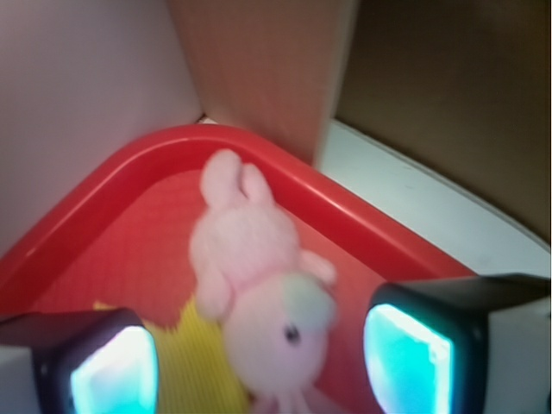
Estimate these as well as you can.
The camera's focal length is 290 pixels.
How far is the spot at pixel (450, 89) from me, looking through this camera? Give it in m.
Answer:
0.108
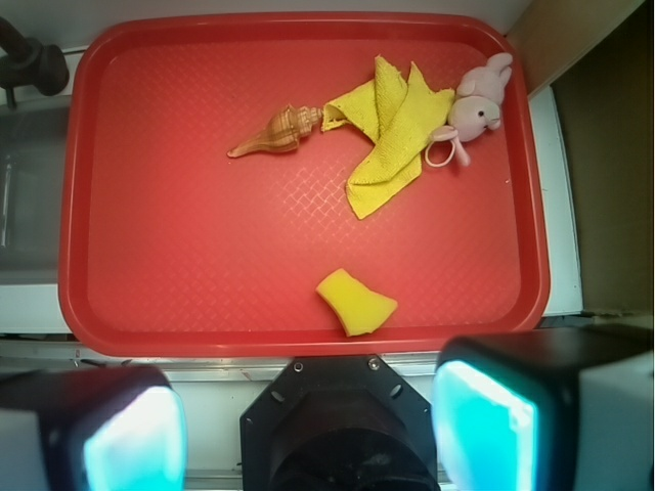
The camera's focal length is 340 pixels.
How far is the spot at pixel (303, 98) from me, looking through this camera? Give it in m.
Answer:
0.305
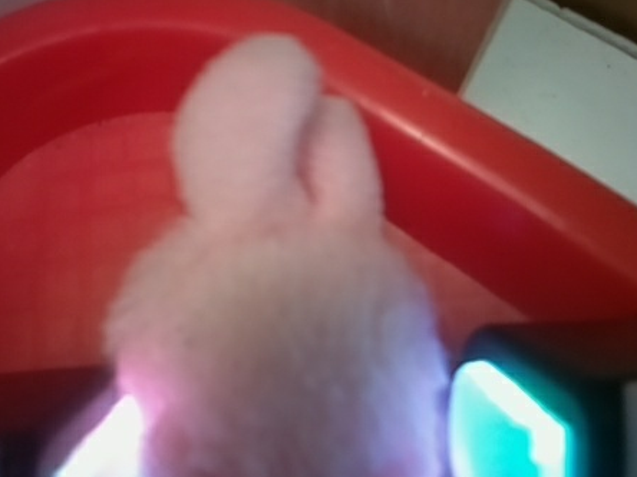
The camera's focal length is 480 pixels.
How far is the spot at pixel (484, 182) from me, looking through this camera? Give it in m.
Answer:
0.069
